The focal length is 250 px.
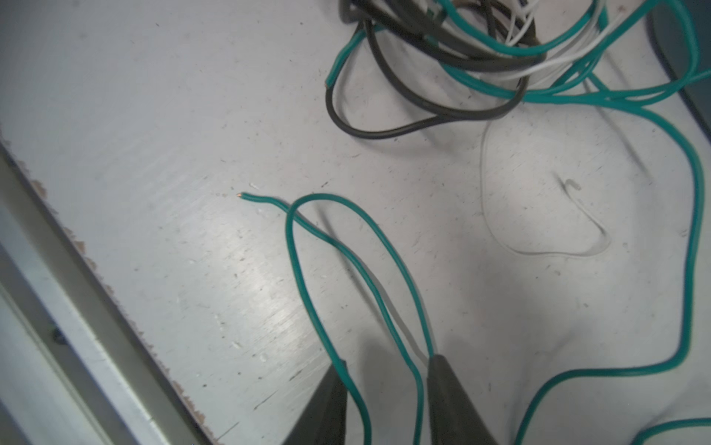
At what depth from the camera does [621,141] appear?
13.8 centimetres

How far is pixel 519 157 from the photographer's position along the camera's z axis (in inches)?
5.28

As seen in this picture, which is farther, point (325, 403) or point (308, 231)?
point (308, 231)

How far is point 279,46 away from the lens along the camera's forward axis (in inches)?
5.24

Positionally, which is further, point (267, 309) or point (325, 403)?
point (267, 309)

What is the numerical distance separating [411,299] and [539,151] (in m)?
0.10

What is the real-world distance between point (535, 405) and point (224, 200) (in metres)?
0.17

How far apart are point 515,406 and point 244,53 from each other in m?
0.21

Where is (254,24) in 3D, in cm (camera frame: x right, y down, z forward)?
(-6.6, -10.4, 13.4)

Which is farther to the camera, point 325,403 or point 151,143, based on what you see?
point 151,143

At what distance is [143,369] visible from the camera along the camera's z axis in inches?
4.16

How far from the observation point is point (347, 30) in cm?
13.5

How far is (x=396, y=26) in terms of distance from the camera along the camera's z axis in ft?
0.31

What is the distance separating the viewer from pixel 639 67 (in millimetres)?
144

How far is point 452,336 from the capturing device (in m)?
0.12

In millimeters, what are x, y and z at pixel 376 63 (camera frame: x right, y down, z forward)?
(0, -85, 136)

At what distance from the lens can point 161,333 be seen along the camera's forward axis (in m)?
0.11

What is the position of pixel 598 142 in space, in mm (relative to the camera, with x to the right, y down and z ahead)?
(122, -45, 137)

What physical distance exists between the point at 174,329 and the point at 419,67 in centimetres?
16.9

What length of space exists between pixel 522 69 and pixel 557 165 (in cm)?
5.4
